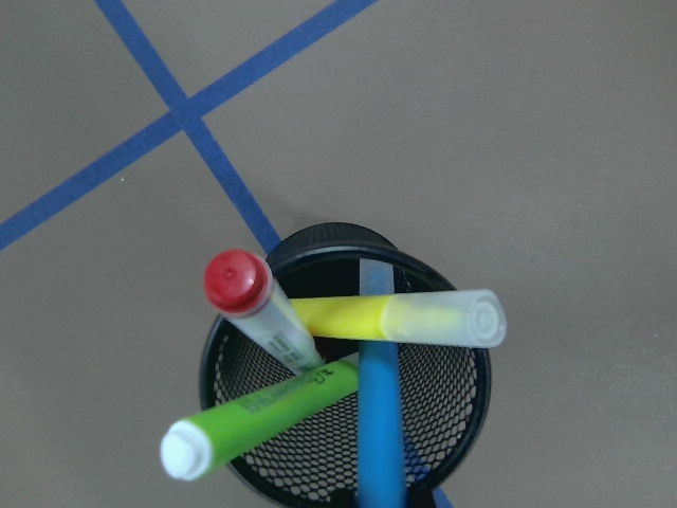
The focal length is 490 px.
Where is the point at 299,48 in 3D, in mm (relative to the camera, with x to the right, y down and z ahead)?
(-18, -92, 221)

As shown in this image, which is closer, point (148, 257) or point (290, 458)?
point (290, 458)

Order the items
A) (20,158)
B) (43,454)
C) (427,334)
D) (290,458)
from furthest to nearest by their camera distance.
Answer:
(43,454) → (20,158) → (290,458) → (427,334)

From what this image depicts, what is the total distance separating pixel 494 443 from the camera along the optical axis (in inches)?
10.17

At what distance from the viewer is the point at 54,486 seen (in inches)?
9.93

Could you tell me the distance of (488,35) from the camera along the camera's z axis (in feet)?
0.73

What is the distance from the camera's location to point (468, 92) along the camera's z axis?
0.23 metres

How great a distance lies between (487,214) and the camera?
9.33 inches

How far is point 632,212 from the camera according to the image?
23.9cm

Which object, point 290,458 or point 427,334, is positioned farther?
point 290,458

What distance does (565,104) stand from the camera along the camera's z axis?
23.0 cm

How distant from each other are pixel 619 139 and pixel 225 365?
0.681 feet

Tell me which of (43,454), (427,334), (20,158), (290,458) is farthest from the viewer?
(43,454)

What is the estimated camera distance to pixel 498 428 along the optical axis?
0.26 m

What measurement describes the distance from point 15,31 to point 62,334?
141mm

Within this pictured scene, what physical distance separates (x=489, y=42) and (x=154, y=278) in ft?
0.63

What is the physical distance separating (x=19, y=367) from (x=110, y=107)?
13.6cm

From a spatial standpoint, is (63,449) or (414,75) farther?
(63,449)

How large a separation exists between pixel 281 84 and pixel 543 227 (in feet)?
0.47

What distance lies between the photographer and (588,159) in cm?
23.4

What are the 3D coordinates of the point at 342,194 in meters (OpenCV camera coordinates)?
(0.002, -0.028, 0.232)

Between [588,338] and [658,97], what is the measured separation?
121 millimetres

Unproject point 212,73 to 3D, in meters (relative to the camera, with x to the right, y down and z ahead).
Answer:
(-0.057, -0.081, 0.221)
